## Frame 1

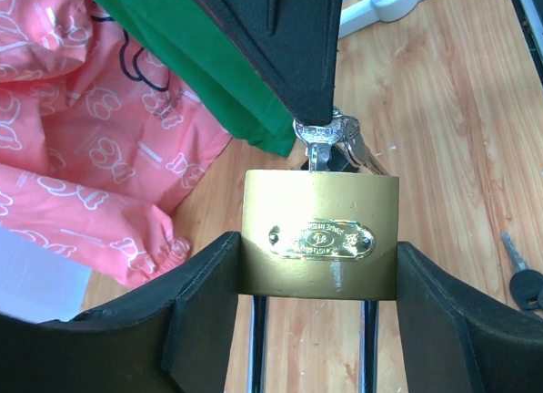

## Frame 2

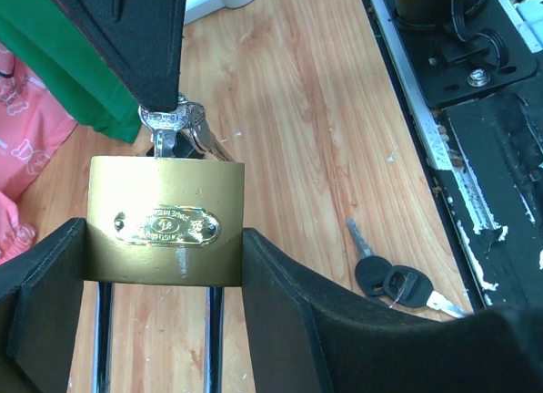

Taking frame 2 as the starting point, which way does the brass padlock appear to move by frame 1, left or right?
right
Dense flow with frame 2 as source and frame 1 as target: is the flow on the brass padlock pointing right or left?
right
